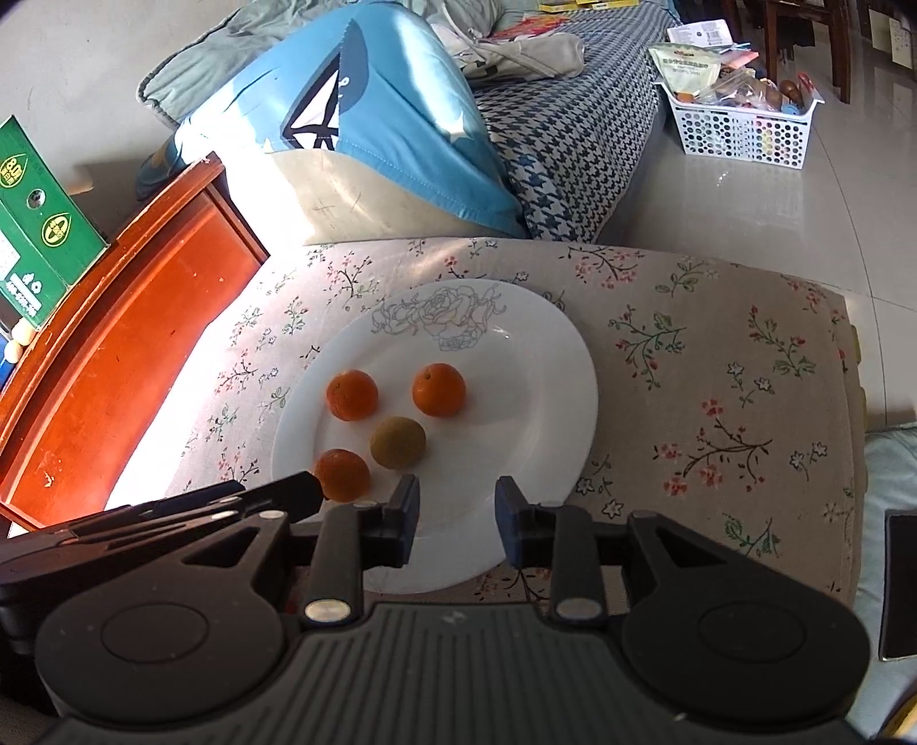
1. How wide must the gripper open to fit around the brown fruit located at 399,440?
Roughly 3.0 cm.
2. How broad is the orange located at 437,391?
Roughly 2.9 cm.
